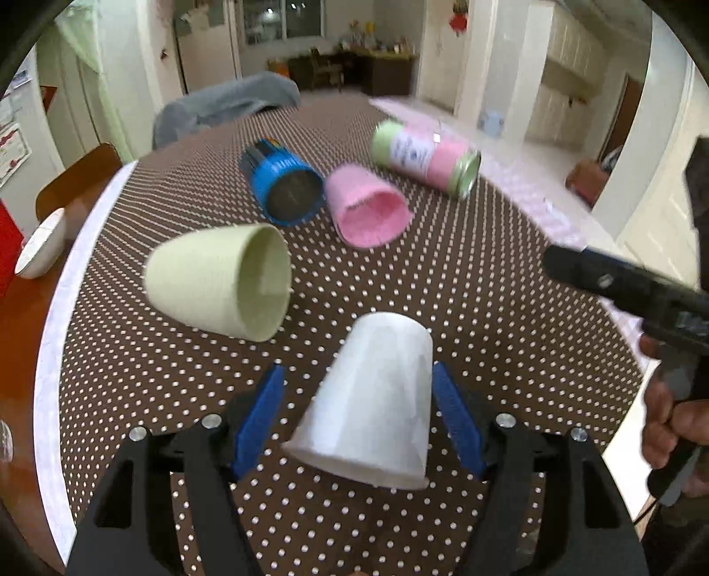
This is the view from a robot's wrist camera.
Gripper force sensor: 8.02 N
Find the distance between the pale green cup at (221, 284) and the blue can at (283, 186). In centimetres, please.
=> 13.9
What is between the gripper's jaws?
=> It is an upside-down white cup.
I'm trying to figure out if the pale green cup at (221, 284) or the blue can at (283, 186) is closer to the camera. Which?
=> pale green cup
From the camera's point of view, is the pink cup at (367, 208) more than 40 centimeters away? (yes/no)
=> no
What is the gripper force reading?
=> The gripper force reading is 8.02 N.
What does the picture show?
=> A gripper with blue pads reaches toward a white cup on a table with a dotted brown cover, with other cups and containers behind it and another gripper held at the right.
